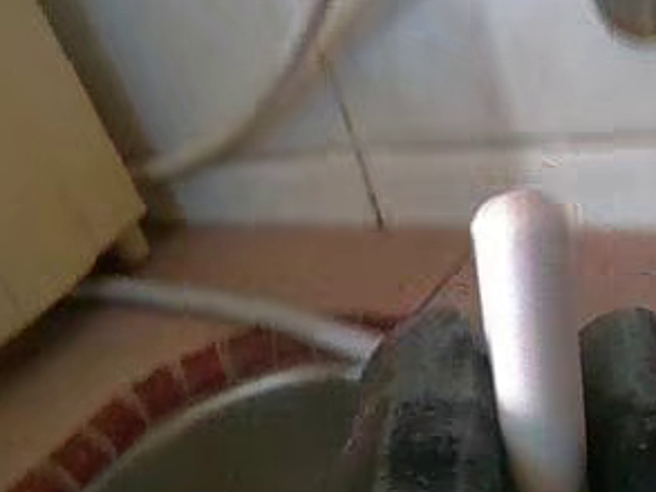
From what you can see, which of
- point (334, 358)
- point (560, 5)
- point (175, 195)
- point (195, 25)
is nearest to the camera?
point (560, 5)

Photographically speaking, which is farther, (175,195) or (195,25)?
(175,195)

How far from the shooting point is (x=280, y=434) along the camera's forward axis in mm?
348

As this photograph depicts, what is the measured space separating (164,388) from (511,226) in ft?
0.987

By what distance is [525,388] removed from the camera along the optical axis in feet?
0.237

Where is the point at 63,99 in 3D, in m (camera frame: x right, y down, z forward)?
(-0.113, -0.063, 0.421)

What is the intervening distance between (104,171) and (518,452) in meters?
0.384

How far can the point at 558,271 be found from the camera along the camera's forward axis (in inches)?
2.86

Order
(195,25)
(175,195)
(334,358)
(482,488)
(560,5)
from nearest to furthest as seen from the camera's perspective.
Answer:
(482,488) < (560,5) < (334,358) < (195,25) < (175,195)

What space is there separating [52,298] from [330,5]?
0.567 ft

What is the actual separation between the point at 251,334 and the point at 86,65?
171 millimetres

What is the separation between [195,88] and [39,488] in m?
0.186

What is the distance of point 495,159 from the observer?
1.155ft

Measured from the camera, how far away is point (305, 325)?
1.144 ft

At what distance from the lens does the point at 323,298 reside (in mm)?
368

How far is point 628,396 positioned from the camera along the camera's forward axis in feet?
0.236

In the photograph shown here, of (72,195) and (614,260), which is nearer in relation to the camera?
(614,260)

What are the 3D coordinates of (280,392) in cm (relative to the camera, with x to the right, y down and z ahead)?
(-1.7, 5.5, 34.6)

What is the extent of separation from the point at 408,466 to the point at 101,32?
0.401 meters

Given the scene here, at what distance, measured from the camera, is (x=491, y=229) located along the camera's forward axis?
0.072 meters

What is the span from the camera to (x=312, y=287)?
37.8 cm

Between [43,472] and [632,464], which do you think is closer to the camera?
[632,464]

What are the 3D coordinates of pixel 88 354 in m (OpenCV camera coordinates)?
(-0.097, 0.045, 0.393)
